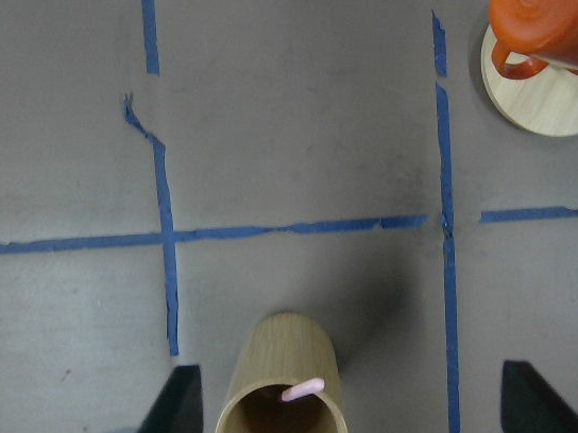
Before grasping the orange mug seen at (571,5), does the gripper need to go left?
No

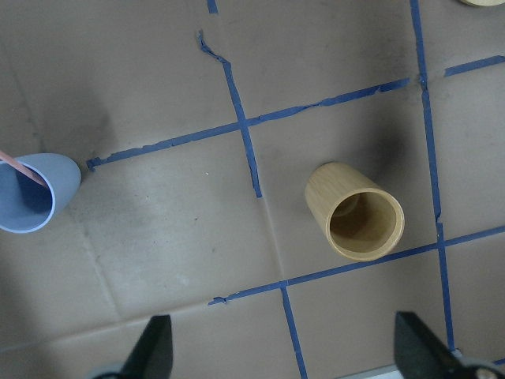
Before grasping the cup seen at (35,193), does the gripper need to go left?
Yes

